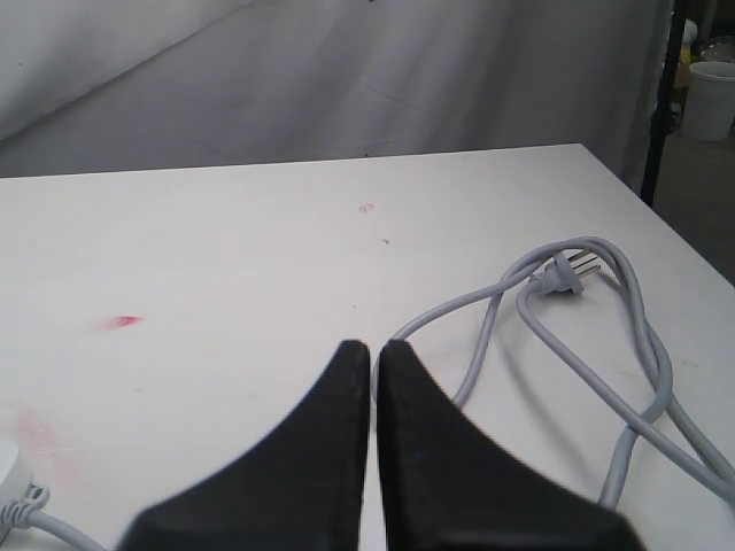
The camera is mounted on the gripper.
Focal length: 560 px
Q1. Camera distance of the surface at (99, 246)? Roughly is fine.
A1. 528 mm.

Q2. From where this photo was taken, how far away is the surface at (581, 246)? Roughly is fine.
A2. 439 mm.

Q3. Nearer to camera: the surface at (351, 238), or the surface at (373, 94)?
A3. The surface at (351, 238).

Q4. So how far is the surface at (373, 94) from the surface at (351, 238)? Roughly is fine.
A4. 473 mm.

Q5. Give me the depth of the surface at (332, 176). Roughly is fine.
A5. 642 mm.

